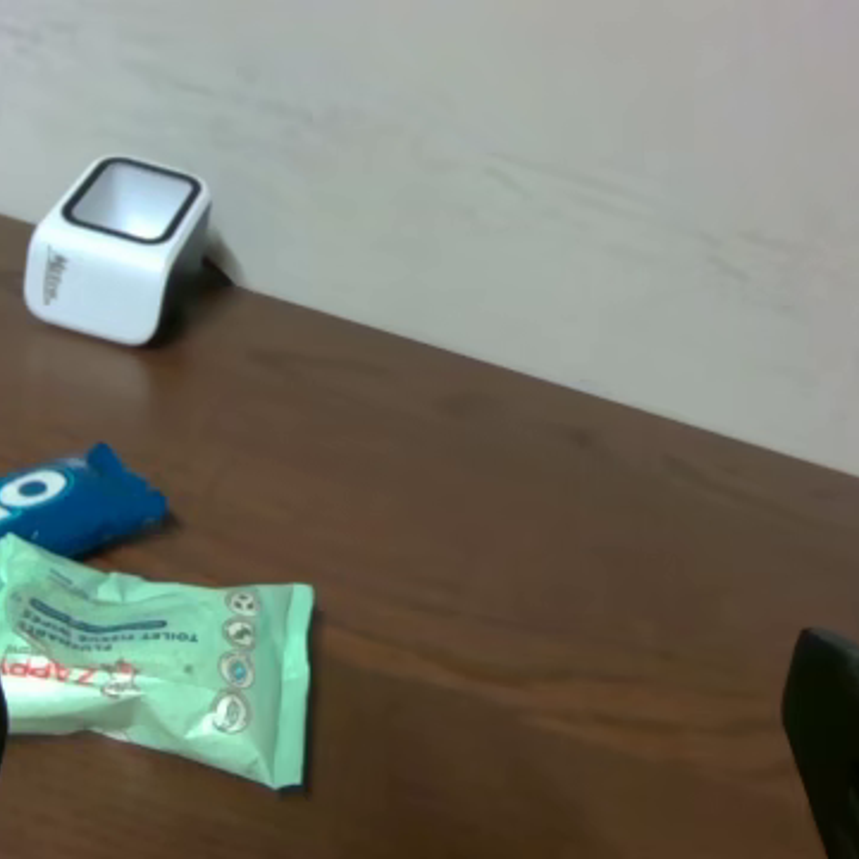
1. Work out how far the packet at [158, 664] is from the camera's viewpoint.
About 25.8cm.
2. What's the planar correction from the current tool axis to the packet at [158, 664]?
7.5cm to the left, 10.8cm down.
